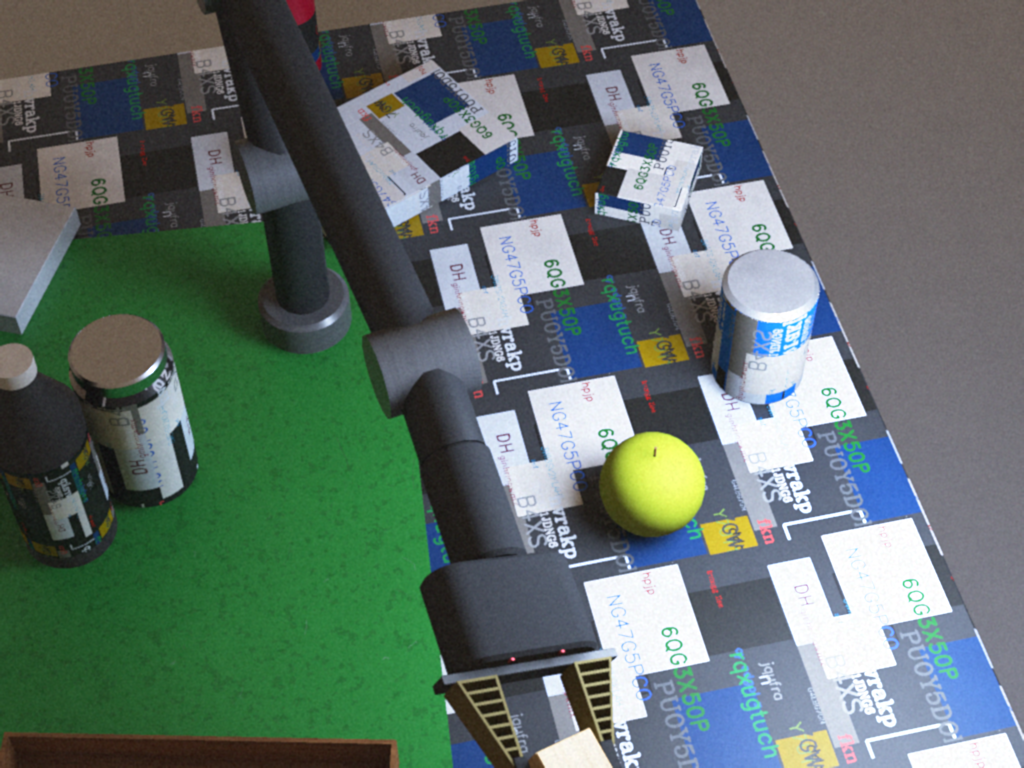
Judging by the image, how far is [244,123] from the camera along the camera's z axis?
130.5 cm

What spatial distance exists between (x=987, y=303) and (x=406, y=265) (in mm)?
1574

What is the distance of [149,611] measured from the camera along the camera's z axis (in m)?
1.30

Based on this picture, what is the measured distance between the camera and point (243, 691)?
4.138 feet

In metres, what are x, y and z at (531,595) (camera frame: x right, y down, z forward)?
(0.012, 0.125, 1.050)

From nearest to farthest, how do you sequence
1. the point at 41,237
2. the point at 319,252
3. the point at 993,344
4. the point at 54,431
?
the point at 54,431 < the point at 319,252 < the point at 41,237 < the point at 993,344

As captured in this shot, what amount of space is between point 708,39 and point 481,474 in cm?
75.1

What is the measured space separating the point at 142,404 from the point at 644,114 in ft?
1.94

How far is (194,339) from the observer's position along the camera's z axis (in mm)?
1462

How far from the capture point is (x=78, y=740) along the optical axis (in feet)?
3.95

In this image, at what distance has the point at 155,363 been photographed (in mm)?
1253

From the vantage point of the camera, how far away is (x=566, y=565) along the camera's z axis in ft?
3.53

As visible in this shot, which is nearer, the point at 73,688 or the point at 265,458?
the point at 73,688

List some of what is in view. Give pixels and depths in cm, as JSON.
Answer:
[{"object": "jar", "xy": [133, 409], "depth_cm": 125.9}, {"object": "box", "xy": [648, 180], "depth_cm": 153.8}]

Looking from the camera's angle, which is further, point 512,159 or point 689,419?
point 512,159

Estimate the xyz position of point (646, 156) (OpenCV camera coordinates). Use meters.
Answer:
(0.118, -0.199, 1.556)

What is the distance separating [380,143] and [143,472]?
40.4cm

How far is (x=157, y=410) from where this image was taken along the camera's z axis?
127.5 centimetres
